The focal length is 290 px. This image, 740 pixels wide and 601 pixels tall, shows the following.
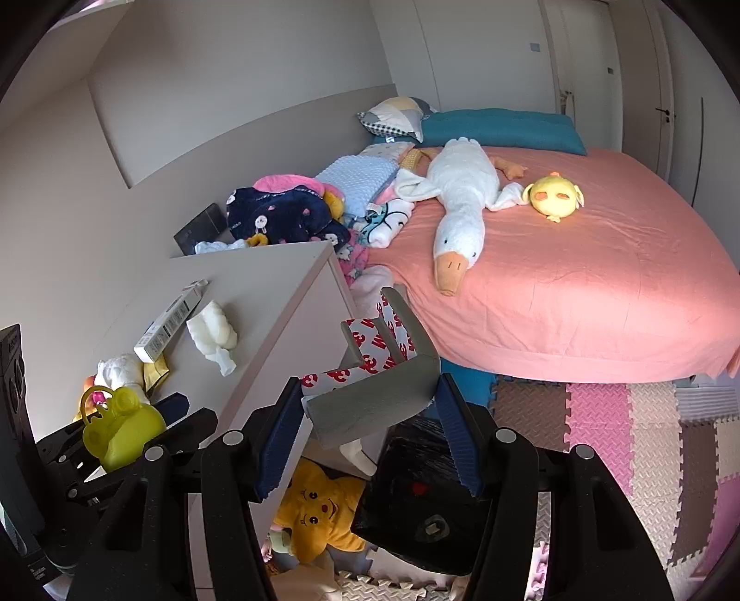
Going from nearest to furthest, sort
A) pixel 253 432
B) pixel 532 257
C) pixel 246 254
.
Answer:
pixel 253 432
pixel 246 254
pixel 532 257

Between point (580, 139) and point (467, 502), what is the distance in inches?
79.61

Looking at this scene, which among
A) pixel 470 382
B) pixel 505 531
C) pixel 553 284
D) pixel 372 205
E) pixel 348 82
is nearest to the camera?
pixel 505 531

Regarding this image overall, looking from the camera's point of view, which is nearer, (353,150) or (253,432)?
(253,432)

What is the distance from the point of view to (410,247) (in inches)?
31.97

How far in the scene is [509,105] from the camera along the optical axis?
6.279 ft

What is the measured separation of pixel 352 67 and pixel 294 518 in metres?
2.331

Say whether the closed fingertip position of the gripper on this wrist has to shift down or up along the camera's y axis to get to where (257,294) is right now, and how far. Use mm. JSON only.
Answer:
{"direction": "up", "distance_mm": 58}

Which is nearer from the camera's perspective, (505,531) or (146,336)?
(505,531)

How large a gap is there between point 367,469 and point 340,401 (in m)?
0.600

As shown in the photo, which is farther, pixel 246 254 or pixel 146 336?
pixel 246 254

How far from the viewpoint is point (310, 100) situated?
104.1 cm

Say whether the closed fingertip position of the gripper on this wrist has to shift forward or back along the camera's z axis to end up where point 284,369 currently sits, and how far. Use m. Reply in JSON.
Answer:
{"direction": "forward", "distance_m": 0.193}

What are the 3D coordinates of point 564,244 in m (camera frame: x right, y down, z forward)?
(0.582, -0.201, 0.694)

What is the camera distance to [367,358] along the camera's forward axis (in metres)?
0.122

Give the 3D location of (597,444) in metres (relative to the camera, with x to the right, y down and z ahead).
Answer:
(0.762, 0.448, 0.644)

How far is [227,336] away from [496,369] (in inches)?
33.84

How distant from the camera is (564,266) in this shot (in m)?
0.636

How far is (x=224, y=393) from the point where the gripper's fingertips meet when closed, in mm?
194

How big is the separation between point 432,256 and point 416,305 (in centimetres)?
14.7

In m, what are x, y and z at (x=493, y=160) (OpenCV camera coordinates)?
(0.583, -0.711, 1.116)

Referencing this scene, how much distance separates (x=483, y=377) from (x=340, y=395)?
0.996 metres

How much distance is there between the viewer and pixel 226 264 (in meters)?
0.440

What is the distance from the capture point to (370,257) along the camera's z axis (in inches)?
32.16

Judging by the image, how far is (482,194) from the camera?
82.2 cm

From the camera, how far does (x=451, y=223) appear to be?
71.2 cm

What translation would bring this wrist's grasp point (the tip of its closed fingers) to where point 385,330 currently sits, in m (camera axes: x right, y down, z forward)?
(0.006, -0.027, 0.011)
